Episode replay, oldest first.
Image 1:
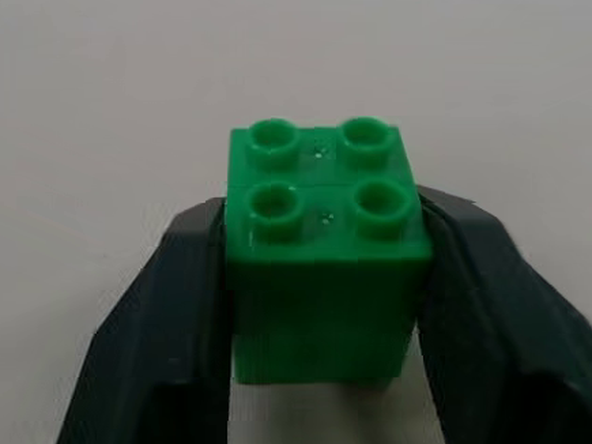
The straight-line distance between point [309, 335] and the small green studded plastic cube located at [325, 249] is 21 mm.
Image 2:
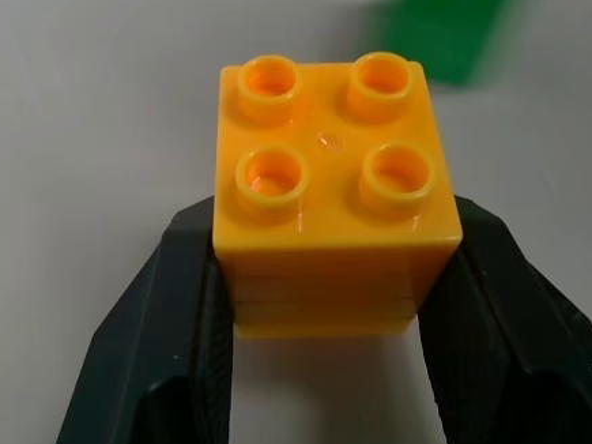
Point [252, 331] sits 98 mm from the camera.
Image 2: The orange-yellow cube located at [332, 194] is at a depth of 76 mm.
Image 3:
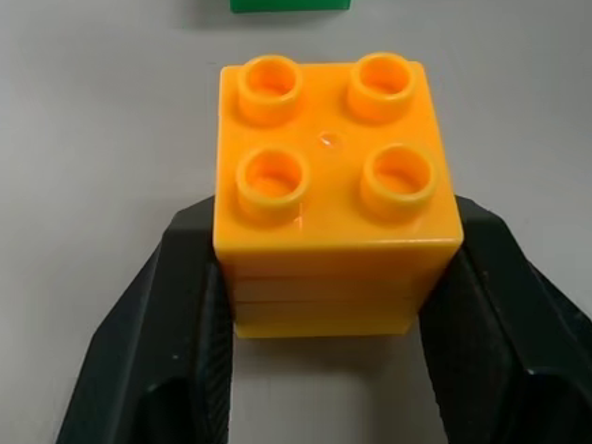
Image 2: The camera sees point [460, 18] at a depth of 131 mm.
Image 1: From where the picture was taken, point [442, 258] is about 74 mm away.
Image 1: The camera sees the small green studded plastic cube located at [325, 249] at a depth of 77 mm.
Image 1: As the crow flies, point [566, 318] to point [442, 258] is 16 mm.
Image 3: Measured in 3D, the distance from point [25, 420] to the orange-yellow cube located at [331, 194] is 69 mm.
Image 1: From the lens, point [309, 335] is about 92 mm away.
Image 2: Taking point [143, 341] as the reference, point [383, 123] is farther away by 21 mm.
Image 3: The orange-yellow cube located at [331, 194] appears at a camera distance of 73 mm.
